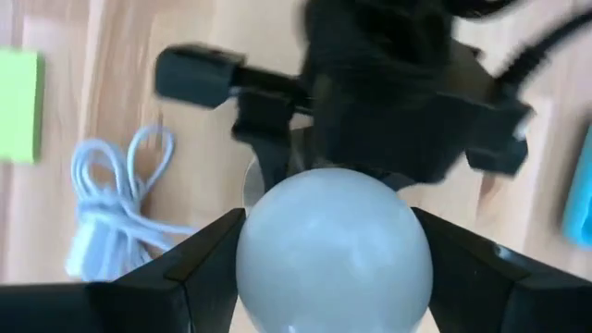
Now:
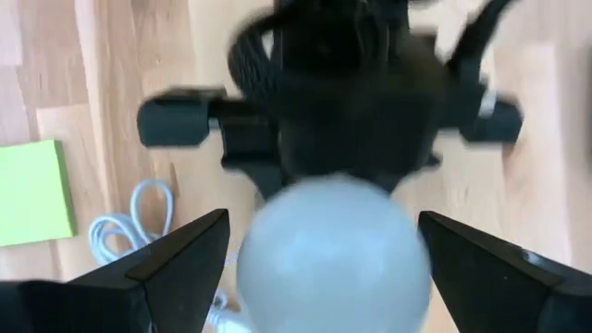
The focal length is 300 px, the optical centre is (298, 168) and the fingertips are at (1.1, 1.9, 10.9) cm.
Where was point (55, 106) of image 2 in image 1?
[47, 17]
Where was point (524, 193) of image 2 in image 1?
[492, 230]
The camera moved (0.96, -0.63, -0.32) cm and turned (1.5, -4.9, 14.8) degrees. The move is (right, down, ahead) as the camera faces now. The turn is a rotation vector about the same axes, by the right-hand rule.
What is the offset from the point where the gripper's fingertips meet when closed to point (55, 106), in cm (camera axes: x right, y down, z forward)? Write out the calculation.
Same point in image 1: (47, 17)
Lens distortion: small
Corrected for the turn = (47, 17) rotated by (-1.5, 4.9, -14.8) degrees = (64, 97)
Shift in x = 64 - 55 = 9 px, too small to triangulate
Depth by eye ≈ 23.0 cm
Right of the camera ≈ -18.9 cm
Down from the camera ≈ -4.8 cm
Offset = (right, down, depth) - fingertips = (-18.9, -4.8, 23.0) - (1.1, 1.9, 10.9) = (-20.0, -6.7, 12.1) cm
Would the fingertips close on that exact spot? no
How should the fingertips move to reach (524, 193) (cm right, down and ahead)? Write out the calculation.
Same point in image 1: (492, 230)
Lens distortion: small, but there's too little parallax to triangulate reliably
Depth by eye ≈ 22.2 cm
Right of the camera ≈ 17.0 cm
Down from the camera ≈ 1.9 cm
Offset = (right, down, depth) - fingertips = (17.0, 1.9, 22.2) - (1.1, 1.9, 10.9) = (15.9, 0.0, 11.3) cm
Would the fingertips close on that exact spot? no
